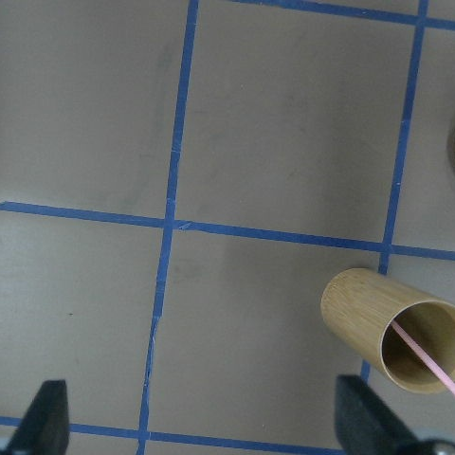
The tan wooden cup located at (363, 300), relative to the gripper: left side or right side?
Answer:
Right
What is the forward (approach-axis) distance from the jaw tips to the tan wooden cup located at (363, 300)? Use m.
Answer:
0.241 metres
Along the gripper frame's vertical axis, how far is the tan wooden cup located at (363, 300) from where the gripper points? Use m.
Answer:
Down 0.036 metres
